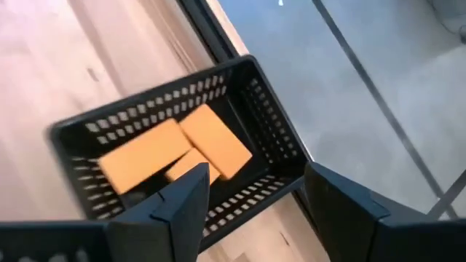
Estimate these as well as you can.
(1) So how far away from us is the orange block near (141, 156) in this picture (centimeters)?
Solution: Somewhere near 17.2 centimeters.
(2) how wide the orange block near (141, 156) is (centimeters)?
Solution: Probably around 2.9 centimeters.
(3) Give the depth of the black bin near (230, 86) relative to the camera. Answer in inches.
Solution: The black bin near (230, 86) sits about 8.9 inches away.
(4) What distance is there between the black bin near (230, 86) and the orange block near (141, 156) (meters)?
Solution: About 0.104 meters apart.
